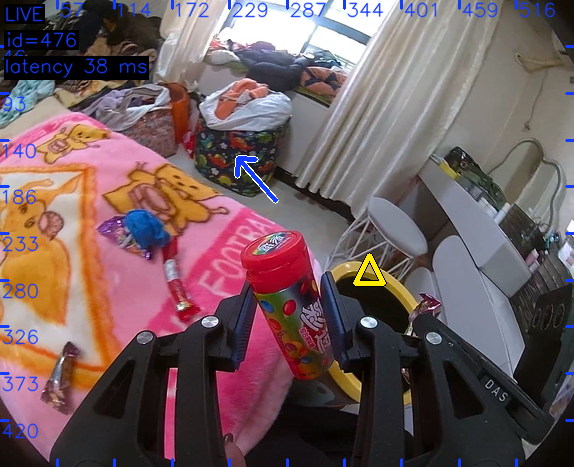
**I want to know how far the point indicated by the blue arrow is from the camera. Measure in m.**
1.105

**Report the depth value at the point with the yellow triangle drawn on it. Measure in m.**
0.392

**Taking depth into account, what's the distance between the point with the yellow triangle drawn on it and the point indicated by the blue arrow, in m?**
0.935

